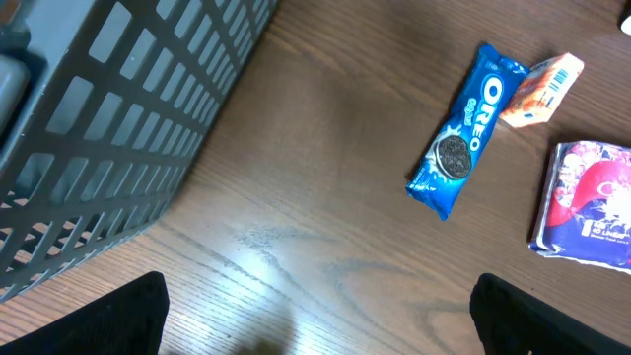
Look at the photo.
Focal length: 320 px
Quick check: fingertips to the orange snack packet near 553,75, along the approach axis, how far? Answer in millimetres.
~265 mm
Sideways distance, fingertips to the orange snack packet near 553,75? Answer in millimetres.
right: 240 mm
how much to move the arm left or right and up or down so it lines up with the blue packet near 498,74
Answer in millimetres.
right: 202 mm, up: 20 mm
